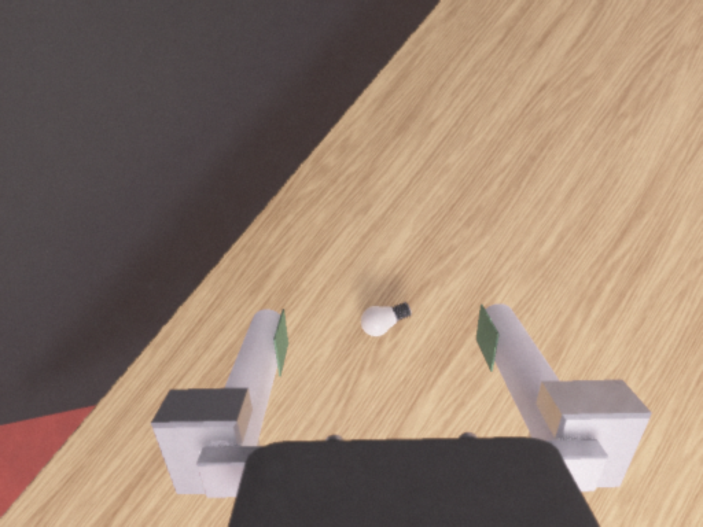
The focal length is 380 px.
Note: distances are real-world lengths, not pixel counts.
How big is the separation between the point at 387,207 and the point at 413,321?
0.10 m

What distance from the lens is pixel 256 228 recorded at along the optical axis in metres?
0.34

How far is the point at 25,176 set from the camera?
0.850 ft

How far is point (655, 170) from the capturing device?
0.35m

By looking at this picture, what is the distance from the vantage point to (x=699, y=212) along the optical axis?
34.5 cm

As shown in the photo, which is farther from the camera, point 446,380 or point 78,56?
point 446,380

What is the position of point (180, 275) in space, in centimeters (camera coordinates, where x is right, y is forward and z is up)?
(-22.9, 51.6, -1.6)

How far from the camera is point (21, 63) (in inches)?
8.57

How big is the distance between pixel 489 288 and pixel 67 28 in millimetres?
344

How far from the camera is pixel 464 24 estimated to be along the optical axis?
0.39m

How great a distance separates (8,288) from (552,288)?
0.44 m

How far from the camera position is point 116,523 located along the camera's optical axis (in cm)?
29.4

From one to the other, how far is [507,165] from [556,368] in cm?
18.3

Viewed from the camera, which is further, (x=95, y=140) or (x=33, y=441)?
(x=33, y=441)

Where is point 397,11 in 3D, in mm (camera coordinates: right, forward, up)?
(69, 574, 376)

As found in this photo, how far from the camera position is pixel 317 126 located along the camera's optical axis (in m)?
0.59

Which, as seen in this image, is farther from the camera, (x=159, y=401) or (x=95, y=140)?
(x=159, y=401)

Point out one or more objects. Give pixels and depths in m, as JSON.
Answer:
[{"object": "bulb", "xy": [383, 317], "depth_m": 0.304}]
